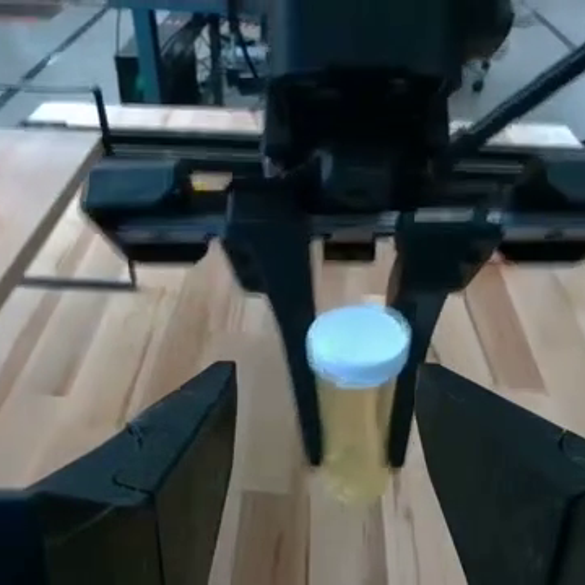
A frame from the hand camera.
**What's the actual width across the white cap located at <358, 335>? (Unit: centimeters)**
Roughly 2.6 cm.

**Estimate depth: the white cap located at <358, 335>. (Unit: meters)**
0.138 m.

